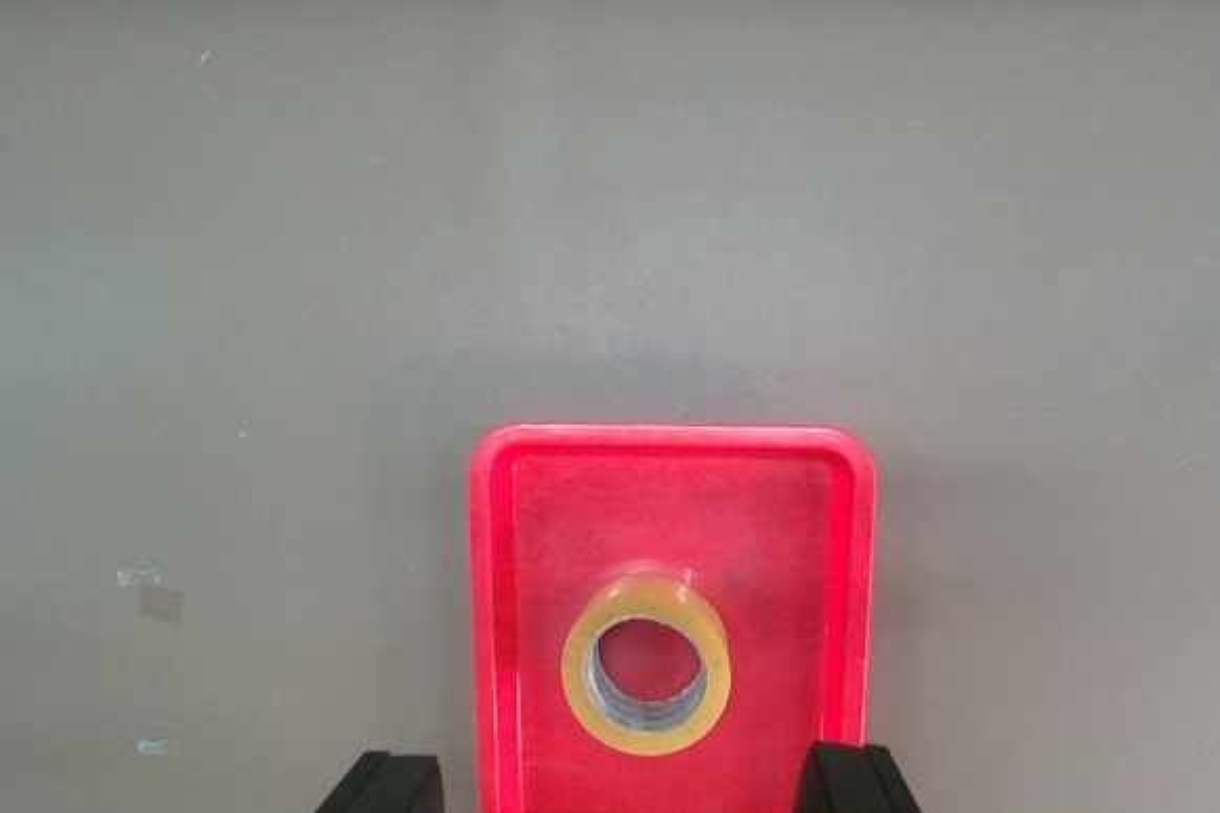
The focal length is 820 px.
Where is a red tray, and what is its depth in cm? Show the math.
Position in the image: (744, 513)
Opposite edges: (477, 658), (866, 662)
Size in the image = √((866 − 477)² + (662 − 658)²) = 389 px
Real size ≈ 26.4 cm
Depth = focal length × real size / size in the image = 820 × 26.4 / 389 = 55.7 cm
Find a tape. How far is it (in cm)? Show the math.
Position in the image: (637, 725)
Opposite edges: (645, 574), (645, 755)
Size in the image = 755 − 574 = 181 px
Real size ≈ 11.9 cm
Depth = focal length × real size / size in the image = 820 × 11.9 / 181 = 53.9 cm
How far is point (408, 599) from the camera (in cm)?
58.0
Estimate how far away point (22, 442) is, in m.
0.573
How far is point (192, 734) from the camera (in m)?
0.603
